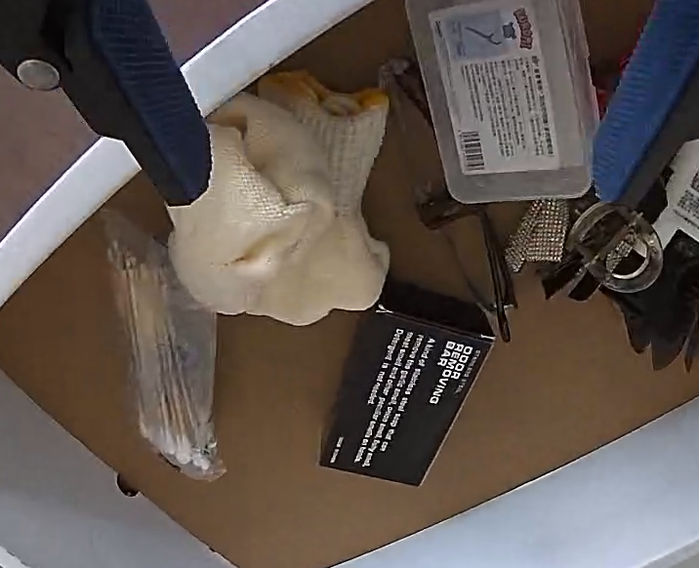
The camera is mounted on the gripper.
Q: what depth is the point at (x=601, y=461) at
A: 323 millimetres
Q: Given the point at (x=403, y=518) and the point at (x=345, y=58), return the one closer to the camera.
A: the point at (x=345, y=58)
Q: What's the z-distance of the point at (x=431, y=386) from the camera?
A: 273 millimetres
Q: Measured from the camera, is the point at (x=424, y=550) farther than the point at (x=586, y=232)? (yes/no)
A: yes
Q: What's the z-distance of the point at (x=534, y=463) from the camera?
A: 340 millimetres
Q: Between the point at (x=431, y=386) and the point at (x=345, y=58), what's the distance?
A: 151 millimetres
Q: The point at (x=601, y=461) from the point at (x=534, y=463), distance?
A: 42 millimetres
